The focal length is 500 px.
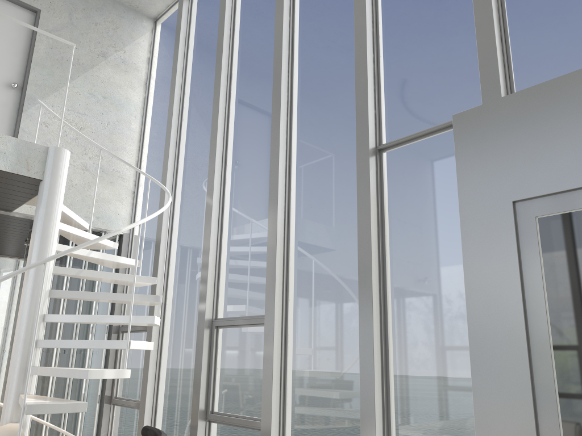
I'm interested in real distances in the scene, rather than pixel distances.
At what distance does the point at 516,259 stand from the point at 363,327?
1.03 meters

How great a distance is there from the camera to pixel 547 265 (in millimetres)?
2443

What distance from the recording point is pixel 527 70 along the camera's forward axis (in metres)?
2.81

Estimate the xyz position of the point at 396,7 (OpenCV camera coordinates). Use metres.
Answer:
(0.76, -1.52, 3.64)

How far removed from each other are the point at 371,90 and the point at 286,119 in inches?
36.1

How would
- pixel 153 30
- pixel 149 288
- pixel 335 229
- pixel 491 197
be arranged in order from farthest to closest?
pixel 153 30
pixel 149 288
pixel 335 229
pixel 491 197

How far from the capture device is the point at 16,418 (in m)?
3.73

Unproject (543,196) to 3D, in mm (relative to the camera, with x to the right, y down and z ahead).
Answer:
(1256, -106, 2511)

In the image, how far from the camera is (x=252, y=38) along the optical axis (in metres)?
4.97

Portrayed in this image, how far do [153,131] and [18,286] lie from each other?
3.48 metres

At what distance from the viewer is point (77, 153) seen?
227 inches

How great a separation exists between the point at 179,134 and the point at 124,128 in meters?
1.00

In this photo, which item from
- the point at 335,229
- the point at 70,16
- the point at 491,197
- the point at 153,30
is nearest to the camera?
the point at 491,197

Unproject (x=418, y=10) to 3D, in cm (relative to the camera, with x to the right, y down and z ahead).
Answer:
(88, -143, 348)

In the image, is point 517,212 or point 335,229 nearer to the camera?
point 517,212

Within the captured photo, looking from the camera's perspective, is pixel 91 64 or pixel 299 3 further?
pixel 91 64

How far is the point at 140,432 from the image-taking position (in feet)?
15.7

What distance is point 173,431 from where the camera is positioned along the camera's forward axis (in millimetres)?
4596

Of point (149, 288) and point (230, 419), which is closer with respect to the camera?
point (230, 419)

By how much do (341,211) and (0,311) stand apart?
240 inches

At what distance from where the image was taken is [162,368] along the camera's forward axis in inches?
195

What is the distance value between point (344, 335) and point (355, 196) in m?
0.96

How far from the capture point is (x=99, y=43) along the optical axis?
6213 millimetres
